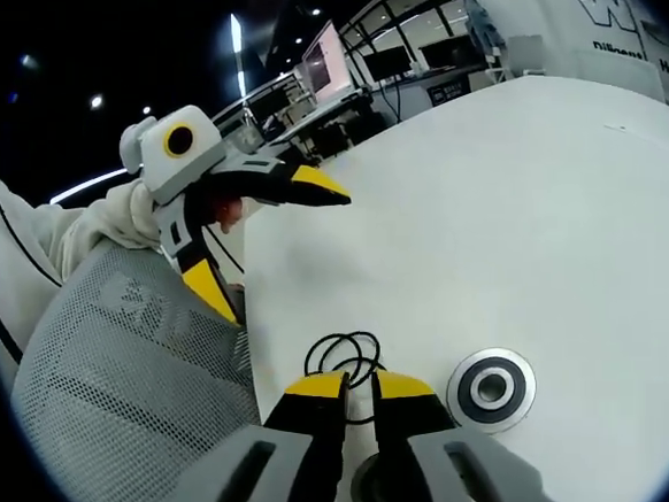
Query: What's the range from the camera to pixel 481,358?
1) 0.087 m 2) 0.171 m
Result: 1) 0.087 m
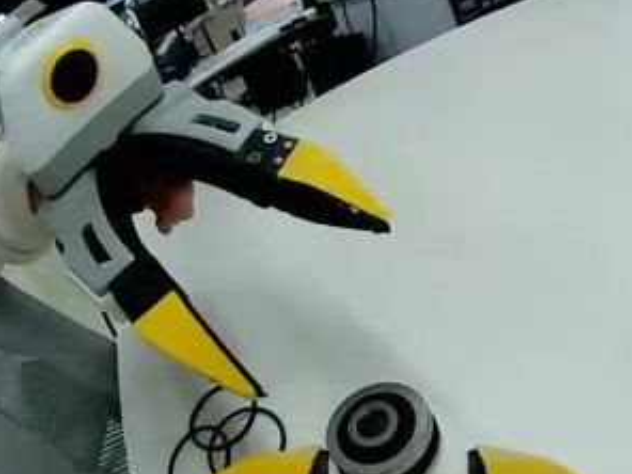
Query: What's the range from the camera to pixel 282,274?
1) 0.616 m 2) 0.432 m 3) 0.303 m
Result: 3) 0.303 m
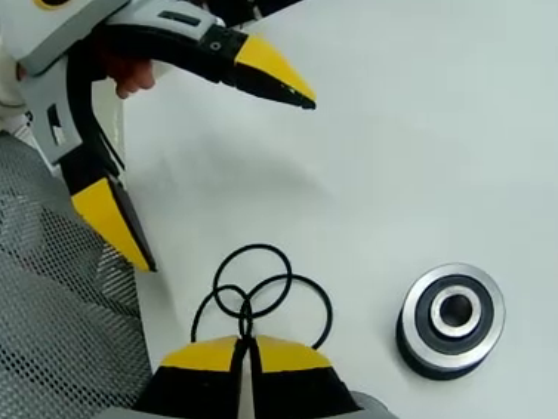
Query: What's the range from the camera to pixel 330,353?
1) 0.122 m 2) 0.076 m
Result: 1) 0.122 m
